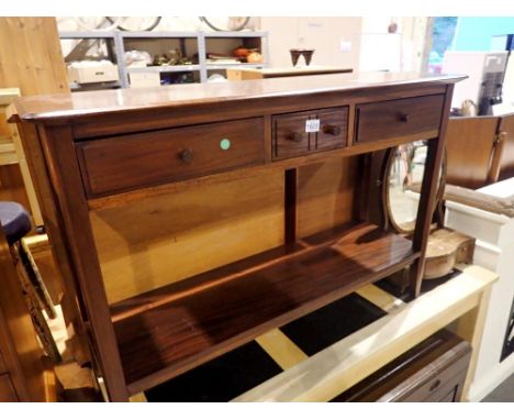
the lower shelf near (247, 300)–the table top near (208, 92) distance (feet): 2.2
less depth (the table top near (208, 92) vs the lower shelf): table top
